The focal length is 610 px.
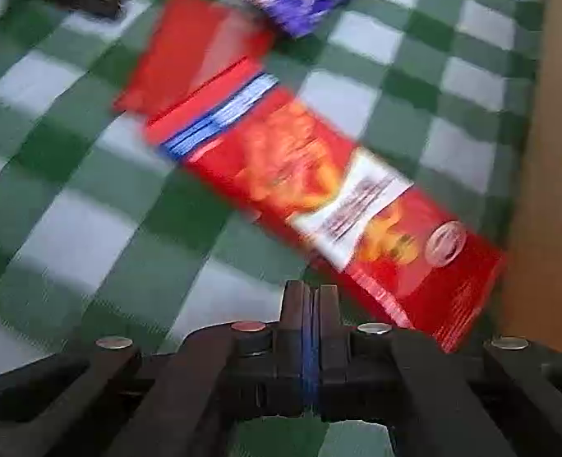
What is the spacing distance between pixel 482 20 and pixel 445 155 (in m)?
0.122

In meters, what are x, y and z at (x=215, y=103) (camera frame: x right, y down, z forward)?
(-0.026, -0.050, 0.242)

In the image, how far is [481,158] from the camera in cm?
27.1

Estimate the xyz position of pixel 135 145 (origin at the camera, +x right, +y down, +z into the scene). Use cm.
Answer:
(-5.8, -3.2, 24.0)

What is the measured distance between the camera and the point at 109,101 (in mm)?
250

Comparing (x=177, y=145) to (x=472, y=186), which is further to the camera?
(x=472, y=186)

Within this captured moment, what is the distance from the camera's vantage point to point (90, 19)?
0.904 feet

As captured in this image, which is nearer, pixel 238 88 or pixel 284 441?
pixel 284 441

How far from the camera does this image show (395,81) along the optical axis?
290 mm

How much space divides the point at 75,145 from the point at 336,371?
0.569 feet

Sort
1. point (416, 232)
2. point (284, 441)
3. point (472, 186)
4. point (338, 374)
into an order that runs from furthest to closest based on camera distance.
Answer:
point (472, 186) → point (416, 232) → point (284, 441) → point (338, 374)

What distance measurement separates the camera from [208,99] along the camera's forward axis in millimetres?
243

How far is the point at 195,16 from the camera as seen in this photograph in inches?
10.80

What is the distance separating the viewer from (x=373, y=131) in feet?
0.880

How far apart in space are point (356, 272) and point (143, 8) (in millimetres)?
171

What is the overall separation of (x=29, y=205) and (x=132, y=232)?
0.041 meters

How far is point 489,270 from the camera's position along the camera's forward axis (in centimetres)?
22.6

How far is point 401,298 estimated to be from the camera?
0.213 meters

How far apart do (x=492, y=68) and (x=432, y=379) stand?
0.894 feet

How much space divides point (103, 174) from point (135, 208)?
0.065ft

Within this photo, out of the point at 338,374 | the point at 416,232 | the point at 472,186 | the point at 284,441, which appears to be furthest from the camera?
the point at 472,186

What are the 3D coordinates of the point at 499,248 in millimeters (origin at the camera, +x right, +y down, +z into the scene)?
(89, 10, 241)
